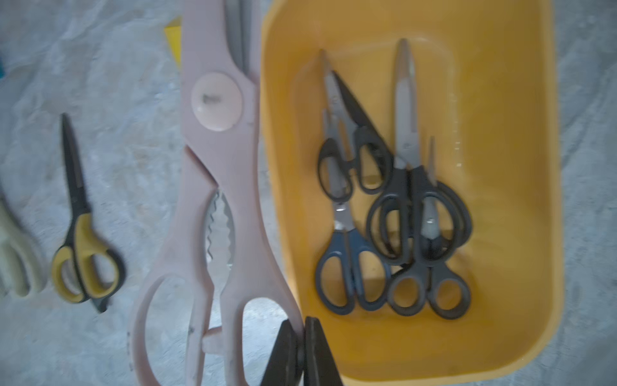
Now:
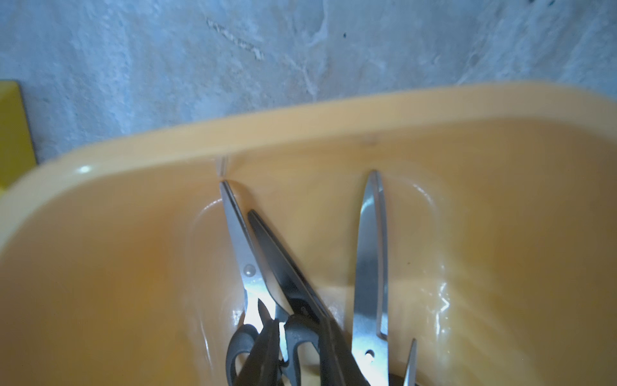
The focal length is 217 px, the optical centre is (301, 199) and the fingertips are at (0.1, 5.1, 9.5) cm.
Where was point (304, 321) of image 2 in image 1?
[365, 128]
